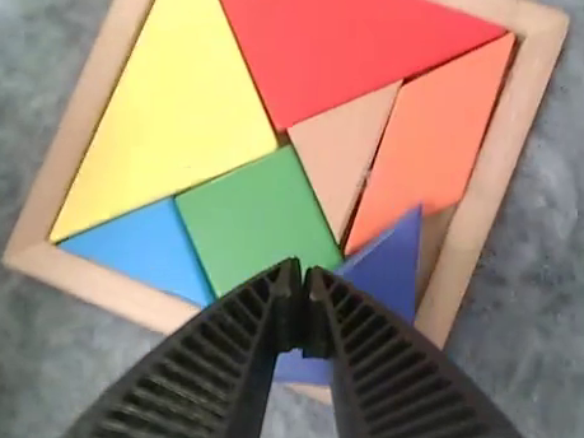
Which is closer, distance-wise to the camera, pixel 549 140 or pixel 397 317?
pixel 397 317

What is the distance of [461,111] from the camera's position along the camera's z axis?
0.500 feet

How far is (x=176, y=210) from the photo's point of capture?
163 mm

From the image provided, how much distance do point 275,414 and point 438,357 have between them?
0.272 feet

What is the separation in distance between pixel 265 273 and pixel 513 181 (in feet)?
0.26

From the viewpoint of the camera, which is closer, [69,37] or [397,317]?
[397,317]

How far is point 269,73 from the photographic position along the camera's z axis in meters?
0.16

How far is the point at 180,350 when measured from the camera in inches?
3.90

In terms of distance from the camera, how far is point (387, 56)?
15.5cm

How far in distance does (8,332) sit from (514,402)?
0.478 feet

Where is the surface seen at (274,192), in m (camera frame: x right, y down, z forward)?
(-0.005, -0.007, 0.159)

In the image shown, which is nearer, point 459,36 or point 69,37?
point 459,36

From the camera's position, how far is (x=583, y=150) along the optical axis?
0.510 ft

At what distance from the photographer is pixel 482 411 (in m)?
0.09

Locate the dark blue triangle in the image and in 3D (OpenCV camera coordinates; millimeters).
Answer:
(392, 255), at (25, 9, 145)

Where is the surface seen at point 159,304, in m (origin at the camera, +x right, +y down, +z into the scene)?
(-0.036, 0.023, 0.163)

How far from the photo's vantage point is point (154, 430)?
0.09m

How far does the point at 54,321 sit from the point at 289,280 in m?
0.09
